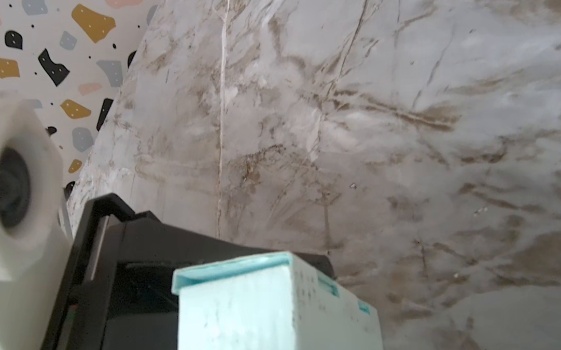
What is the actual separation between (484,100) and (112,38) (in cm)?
52.1

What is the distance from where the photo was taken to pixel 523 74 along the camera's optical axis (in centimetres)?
16.2

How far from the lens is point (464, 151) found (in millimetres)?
167

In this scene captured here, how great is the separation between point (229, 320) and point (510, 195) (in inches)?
5.00

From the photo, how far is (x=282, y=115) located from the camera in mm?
256

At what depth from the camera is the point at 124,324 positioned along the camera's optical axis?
0.110 m

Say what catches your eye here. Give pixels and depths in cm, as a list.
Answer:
- folded upright wall (244,341): 8.3 cm

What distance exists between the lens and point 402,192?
0.589 ft

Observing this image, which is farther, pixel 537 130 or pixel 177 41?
pixel 177 41

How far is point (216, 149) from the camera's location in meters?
0.297

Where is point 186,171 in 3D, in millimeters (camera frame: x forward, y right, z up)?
(318, -87, 2)

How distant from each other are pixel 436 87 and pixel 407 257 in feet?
0.268

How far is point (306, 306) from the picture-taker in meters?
0.088

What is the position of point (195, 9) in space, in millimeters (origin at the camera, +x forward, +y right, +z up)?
(399, -94, 167)

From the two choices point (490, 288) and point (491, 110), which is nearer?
point (490, 288)

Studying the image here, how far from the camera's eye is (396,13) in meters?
0.218

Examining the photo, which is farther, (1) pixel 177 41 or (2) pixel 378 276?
(1) pixel 177 41

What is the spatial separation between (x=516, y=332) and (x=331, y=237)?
0.092 m
